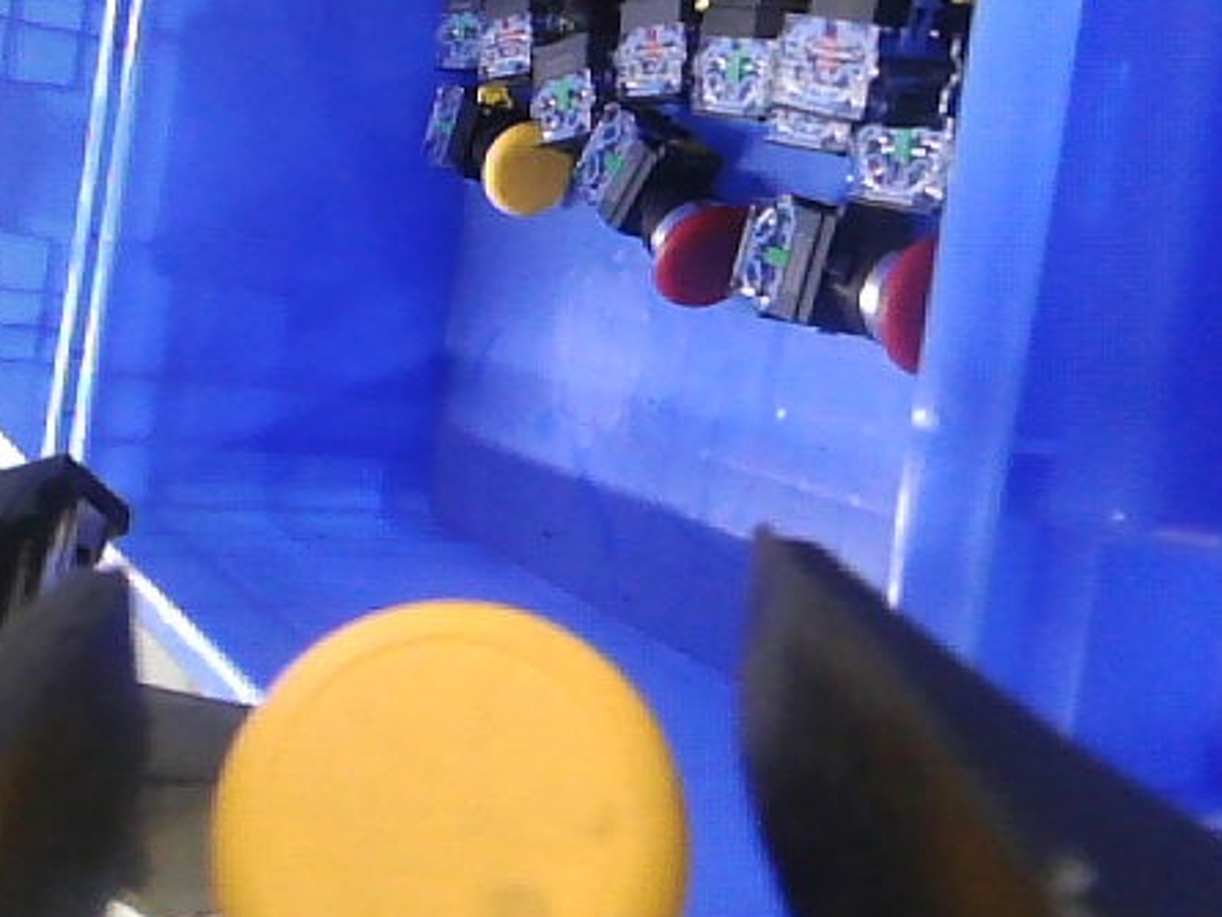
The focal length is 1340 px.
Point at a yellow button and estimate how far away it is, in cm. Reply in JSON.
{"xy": [454, 794], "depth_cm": 10.3}
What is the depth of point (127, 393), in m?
0.522
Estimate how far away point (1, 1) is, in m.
0.856
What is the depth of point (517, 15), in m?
0.504
